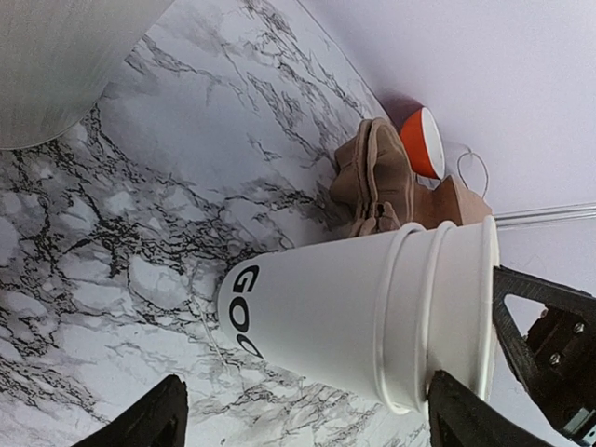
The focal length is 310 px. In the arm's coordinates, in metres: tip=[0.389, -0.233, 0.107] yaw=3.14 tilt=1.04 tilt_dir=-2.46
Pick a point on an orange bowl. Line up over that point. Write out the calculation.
Orange bowl: at (419, 134)
Going straight down, the gripper lands at: (162, 344)
Gap right in the image ~ 0.336 m
Gap up in the image ~ 0.232 m
Image right, in the arm's axes = (cos(yaw), sin(yaw)) = (cos(3.14), sin(3.14)) = (-1.000, 0.002)
Image up, in the arm's axes = (-sin(yaw), cos(yaw)) = (-0.002, -1.000)
Move = gap right * image right + gap up * image up = 0.336 * (-1.000, 0.002) + 0.232 * (-0.002, -1.000) = (-0.336, -0.231) m
Target = tip + move = (0.389, -0.233) + (-0.336, -0.231) = (0.053, -0.464) m
Distance to move = sqrt((-0.336)**2 + (-0.231)**2) = 0.408 m
Already lined up (within 0.02 m)? 0.408 >= 0.02, so no
